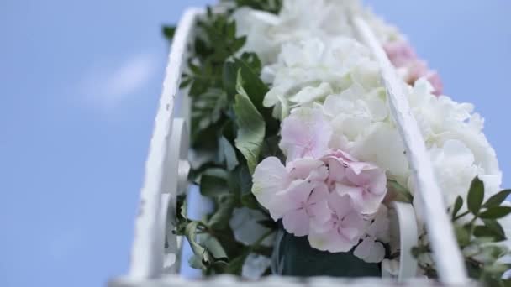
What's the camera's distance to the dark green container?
60.1 cm

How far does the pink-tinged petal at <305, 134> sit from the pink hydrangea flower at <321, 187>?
4.3 cm

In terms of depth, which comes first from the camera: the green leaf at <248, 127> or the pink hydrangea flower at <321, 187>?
The pink hydrangea flower

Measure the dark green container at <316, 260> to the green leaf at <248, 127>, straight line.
11.8 cm

